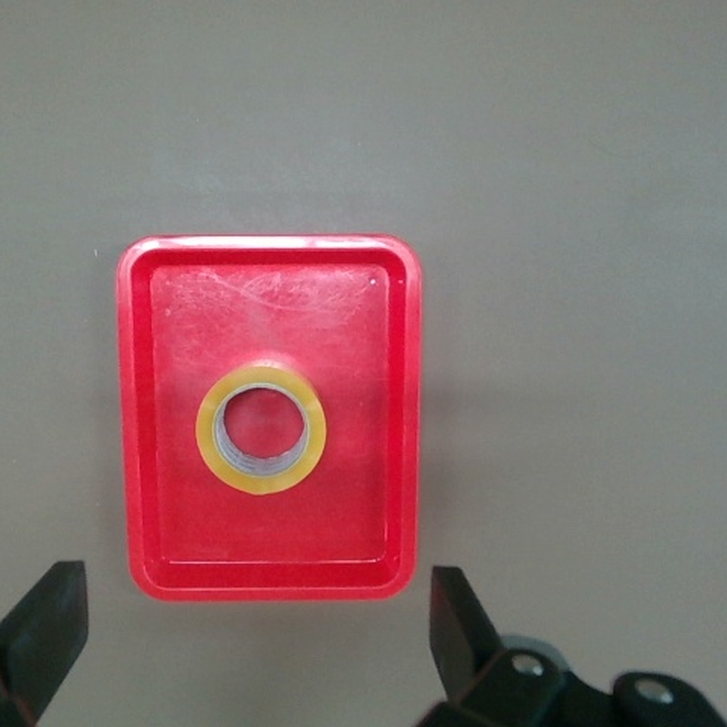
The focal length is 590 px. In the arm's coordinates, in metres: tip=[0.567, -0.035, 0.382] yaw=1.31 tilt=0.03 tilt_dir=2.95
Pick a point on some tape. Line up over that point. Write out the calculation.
Tape: at (261, 427)
Where the gripper would land: (288, 400)
Error right in the image ≈ -0.027 m
Error up in the image ≈ -0.034 m
Image right, in the arm's axes = (cos(yaw), sin(yaw)) = (cos(1.31), sin(1.31)) = (0.258, 0.966)
Image up, in the arm's axes = (-sin(yaw), cos(yaw)) = (-0.966, 0.258)
Move = error right × image right + error up × image up = -0.027 × (0.258, 0.966) + (-0.034) × (-0.966, 0.258) = (0.026, -0.035) m
Goal = tip + move = (0.567, -0.035) + (0.026, -0.035) = (0.593, -0.070) m
Length of the move = √(0.026² + (-0.035)²) = 0.044 m
Lined up before moving (within 0.02 m)? 0.044 ≥ 0.02, so no
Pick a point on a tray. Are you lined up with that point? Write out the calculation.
Tray: at (164, 517)
Where the gripper would land: (288, 400)
Error right in the image ≈ -0.122 m
Error up in the image ≈ -0.122 m
Image right, in the arm's axes = (cos(yaw), sin(yaw)) = (cos(1.31), sin(1.31)) = (0.258, 0.966)
Image up, in the arm's axes = (-sin(yaw), cos(yaw)) = (-0.966, 0.258)
Move = error right × image right + error up × image up = -0.122 × (0.258, 0.966) + (-0.122) × (-0.966, 0.258) = (0.086, -0.149) m
Goal = tip + move = (0.567, -0.035) + (0.086, -0.149) = (0.653, -0.184) m
Length of the move = √(0.086² + (-0.149)²) = 0.172 m
Lined up (within 0.02 m)? 0.172 ≥ 0.02, so no
